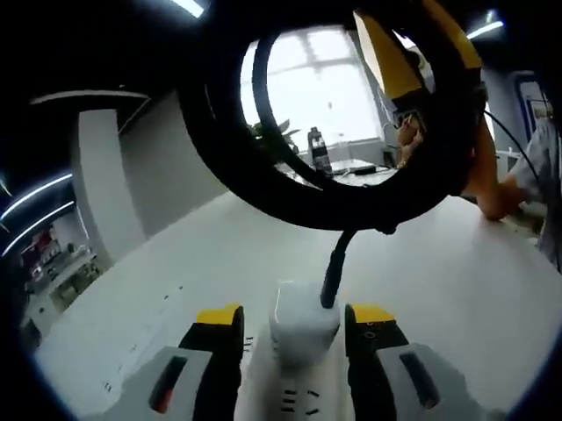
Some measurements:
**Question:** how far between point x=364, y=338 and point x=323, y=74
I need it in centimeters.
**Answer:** 246.2 centimeters

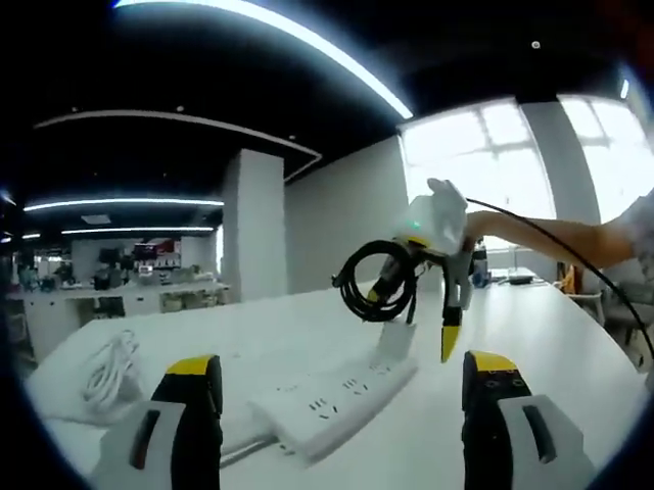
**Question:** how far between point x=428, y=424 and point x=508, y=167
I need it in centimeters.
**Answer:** 251.7 centimeters

